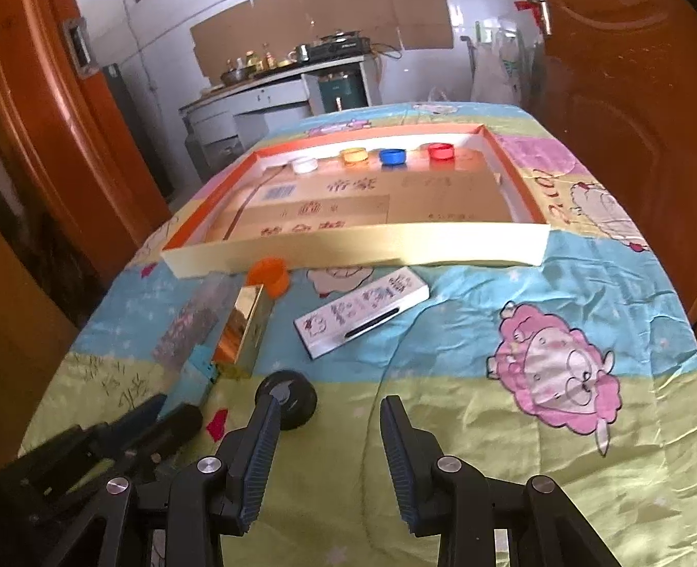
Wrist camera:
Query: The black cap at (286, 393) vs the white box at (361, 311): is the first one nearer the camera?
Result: yes
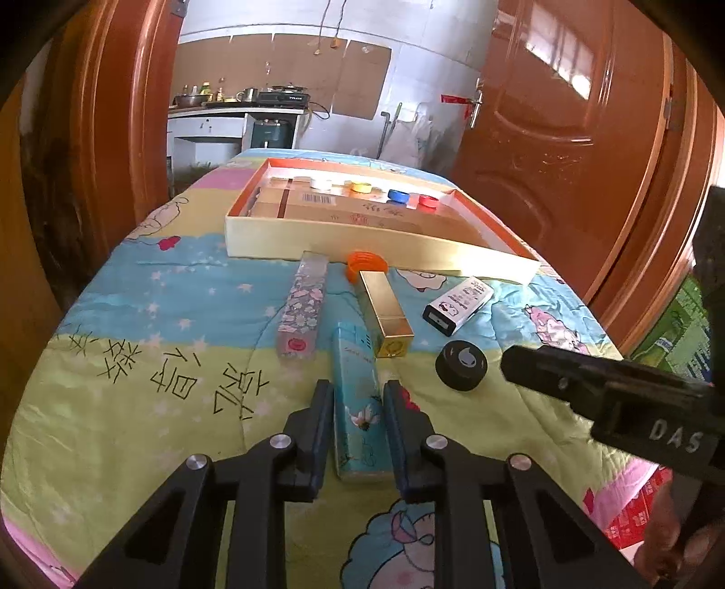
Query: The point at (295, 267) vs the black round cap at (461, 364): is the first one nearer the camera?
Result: no
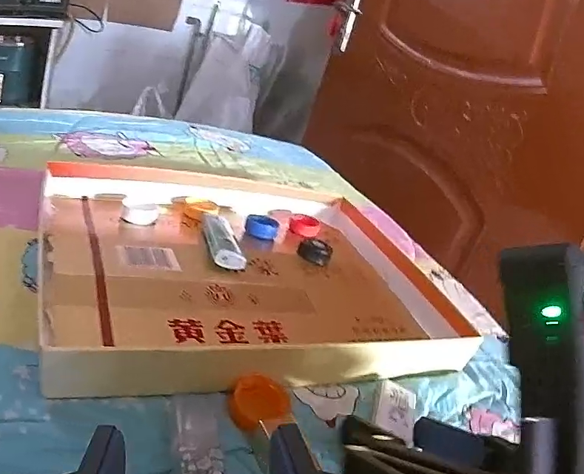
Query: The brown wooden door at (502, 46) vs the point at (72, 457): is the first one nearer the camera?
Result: no
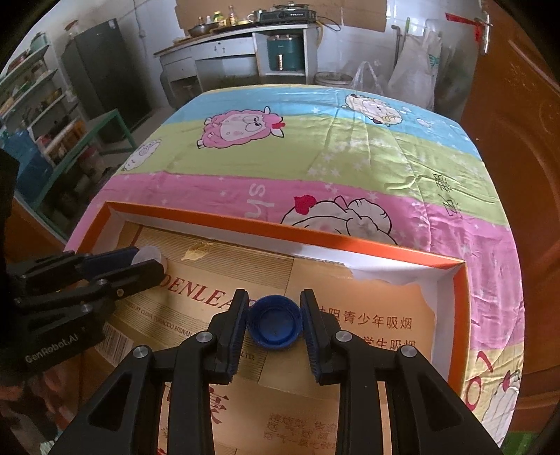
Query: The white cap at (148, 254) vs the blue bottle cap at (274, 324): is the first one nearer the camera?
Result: no
